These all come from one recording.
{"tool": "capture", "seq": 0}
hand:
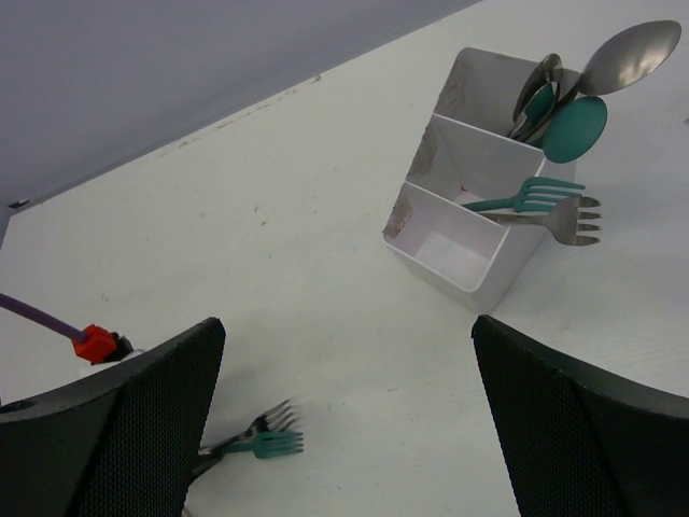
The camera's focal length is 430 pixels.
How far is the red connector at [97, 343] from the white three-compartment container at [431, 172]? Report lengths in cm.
27.8 centimeters
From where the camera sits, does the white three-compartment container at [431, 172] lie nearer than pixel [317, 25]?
yes
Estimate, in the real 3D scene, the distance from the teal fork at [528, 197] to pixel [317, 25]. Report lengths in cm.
42.6 centimeters
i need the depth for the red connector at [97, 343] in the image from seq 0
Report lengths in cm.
27.5 centimeters
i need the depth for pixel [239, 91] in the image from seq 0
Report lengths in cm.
62.6 centimeters
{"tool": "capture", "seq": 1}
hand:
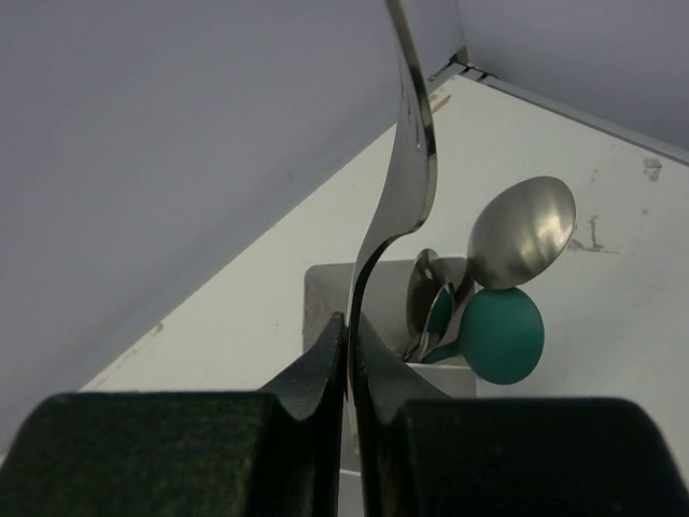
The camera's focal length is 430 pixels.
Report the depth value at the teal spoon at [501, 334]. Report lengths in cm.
16.9 centimeters
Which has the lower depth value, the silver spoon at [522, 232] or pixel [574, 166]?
the silver spoon at [522, 232]
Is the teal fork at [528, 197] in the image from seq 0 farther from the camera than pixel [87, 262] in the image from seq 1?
no
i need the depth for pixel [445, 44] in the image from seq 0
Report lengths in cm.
49.9 centimeters
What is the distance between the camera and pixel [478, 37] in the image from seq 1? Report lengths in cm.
49.5 centimeters
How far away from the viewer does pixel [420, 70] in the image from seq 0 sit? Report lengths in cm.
49.9 centimeters
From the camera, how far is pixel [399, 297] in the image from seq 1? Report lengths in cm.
22.0 centimeters
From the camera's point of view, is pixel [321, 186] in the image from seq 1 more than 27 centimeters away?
yes
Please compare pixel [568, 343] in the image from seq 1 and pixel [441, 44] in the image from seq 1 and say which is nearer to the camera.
pixel [568, 343] in the image from seq 1
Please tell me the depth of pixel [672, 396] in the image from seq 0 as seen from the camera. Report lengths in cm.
7.5 centimeters
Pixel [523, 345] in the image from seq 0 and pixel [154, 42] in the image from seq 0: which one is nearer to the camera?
pixel [523, 345] in the image from seq 0
